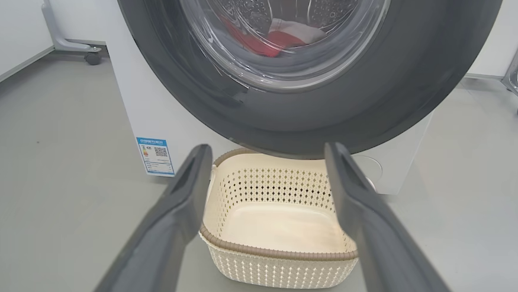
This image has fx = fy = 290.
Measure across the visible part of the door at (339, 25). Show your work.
Physical size ≈ 46.8 cm
Opposite edges: (126, 25), (492, 25)
Size in pixels = 492 - 126 = 366 px
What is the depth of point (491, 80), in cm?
120.8
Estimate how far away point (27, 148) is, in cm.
77.3
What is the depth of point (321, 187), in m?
0.610
